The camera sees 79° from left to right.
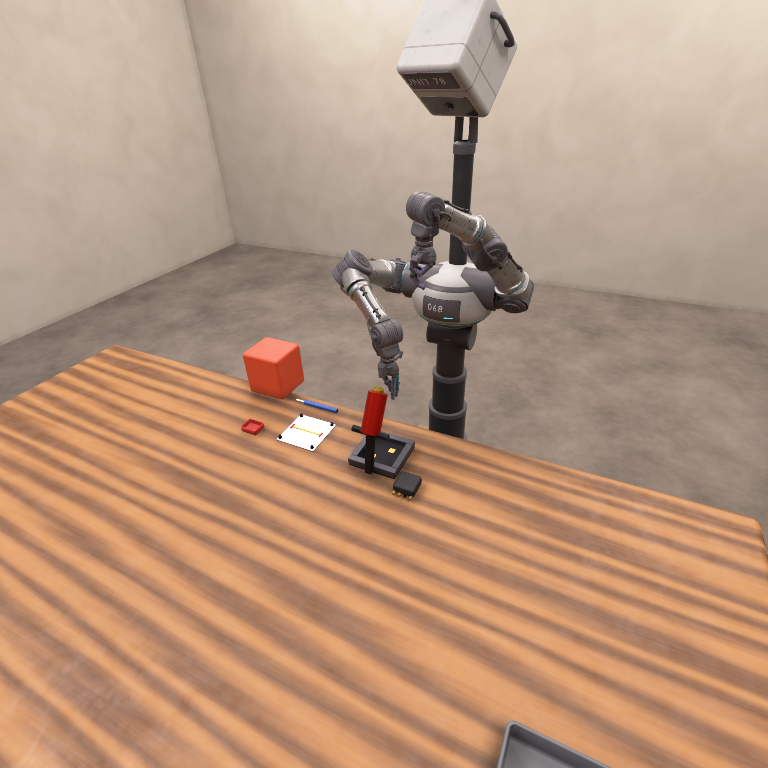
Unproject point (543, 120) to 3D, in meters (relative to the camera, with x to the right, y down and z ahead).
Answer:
(1.284, -2.122, 3.745)

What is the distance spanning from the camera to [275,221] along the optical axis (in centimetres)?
539.3

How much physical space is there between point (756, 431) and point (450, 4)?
8.977ft

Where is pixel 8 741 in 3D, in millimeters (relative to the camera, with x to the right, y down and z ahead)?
(-613, 584, 759)

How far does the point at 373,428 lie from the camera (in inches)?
45.23

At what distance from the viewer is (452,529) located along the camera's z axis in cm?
107.9

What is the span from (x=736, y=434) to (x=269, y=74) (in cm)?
490.1

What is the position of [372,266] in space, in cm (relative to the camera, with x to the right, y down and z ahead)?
(-3.2, -32.2, 127.6)

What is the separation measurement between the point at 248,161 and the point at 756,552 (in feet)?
18.05

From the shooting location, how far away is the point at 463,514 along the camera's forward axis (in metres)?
1.11

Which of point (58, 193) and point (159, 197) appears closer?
point (58, 193)

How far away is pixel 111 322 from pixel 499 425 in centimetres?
340.2

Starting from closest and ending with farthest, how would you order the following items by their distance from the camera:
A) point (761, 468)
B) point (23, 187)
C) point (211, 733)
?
point (211, 733), point (761, 468), point (23, 187)

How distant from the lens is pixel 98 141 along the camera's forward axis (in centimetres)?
407.7

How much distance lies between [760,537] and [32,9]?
523.7 cm

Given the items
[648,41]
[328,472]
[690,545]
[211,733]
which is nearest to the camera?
[211,733]

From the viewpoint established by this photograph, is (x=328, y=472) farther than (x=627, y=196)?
No

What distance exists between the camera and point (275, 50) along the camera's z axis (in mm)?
4378

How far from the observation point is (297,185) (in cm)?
502.3

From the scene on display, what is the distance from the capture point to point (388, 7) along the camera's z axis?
12.479 feet

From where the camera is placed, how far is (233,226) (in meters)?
5.70

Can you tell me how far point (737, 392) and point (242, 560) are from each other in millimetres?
3157

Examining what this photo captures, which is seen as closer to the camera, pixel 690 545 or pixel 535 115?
pixel 690 545
